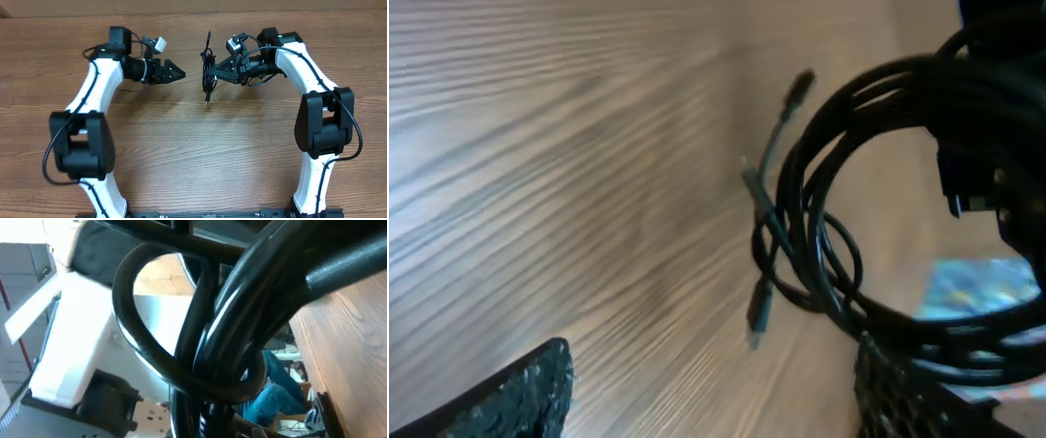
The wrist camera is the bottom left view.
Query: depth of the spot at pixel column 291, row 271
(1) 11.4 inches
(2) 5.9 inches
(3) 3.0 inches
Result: (3) 3.0 inches
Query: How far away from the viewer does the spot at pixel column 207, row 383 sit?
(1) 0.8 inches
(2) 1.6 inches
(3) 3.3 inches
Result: (3) 3.3 inches
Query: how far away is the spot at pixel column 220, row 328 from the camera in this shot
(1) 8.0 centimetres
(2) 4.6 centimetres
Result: (1) 8.0 centimetres
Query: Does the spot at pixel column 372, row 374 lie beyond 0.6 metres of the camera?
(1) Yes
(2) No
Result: (2) No
